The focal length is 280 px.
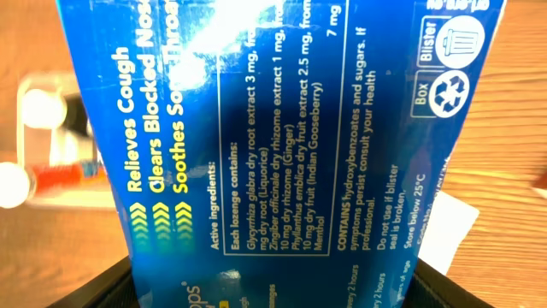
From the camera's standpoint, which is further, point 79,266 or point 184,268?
point 79,266

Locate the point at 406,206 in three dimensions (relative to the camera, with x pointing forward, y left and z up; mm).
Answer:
(61, -30, -12)

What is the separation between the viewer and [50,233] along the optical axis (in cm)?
38.6

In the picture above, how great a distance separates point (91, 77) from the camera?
5.2 centimetres

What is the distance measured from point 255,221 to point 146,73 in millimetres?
37

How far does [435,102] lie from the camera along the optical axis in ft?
0.182

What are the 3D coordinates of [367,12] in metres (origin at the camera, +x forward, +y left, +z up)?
(0.050, -0.017, 0.025)

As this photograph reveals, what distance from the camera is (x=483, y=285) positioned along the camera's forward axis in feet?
1.077

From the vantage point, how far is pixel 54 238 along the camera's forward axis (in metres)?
0.385

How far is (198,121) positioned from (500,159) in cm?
39.3

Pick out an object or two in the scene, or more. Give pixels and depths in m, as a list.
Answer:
- blue box (273,146): 0.057 m

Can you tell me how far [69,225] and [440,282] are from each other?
45.7 centimetres

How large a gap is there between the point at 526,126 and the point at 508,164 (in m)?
0.049

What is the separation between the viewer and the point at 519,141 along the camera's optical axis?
12.68 inches

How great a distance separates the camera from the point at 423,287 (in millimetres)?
64

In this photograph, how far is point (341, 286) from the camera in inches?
2.67

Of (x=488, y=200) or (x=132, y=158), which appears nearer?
(x=132, y=158)

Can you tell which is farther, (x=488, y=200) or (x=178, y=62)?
(x=488, y=200)
